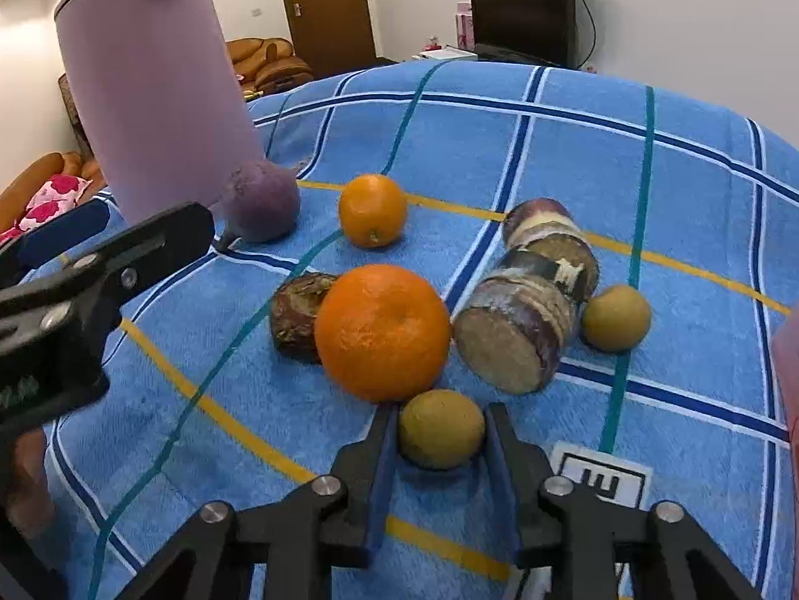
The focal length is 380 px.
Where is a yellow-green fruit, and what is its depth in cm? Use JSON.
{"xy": [441, 427], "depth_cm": 10.7}
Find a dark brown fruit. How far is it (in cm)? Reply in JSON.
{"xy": [295, 303], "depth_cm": 14.4}
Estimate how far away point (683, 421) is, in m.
0.117
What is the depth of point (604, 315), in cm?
13.2
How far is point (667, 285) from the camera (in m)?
0.161
